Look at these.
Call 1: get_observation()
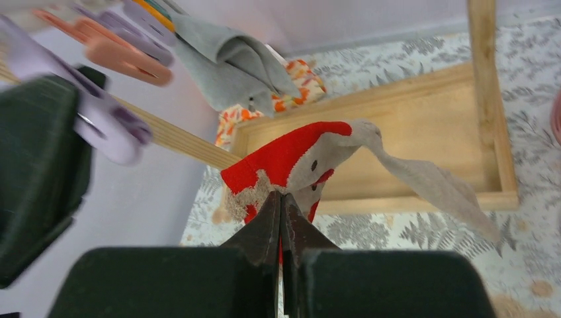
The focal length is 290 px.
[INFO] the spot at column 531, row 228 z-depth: 39.1 cm
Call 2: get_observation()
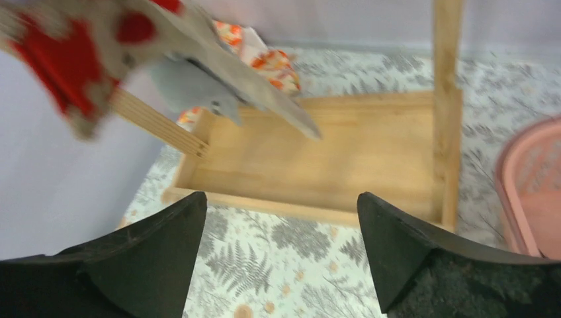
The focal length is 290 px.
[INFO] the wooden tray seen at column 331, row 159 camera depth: 55.1 cm
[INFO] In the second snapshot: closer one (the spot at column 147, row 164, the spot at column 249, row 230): The spot at column 249, row 230
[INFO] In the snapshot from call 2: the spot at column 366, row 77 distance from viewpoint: 59.4 cm
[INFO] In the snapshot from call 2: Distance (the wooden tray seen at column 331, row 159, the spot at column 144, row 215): 51.0 cm
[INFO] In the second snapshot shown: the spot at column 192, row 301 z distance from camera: 57.3 cm
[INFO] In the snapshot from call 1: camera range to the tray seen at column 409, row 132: 52.9 cm
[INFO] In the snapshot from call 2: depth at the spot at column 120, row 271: 7.2 cm
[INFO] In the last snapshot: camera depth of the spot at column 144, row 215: 73.8 cm
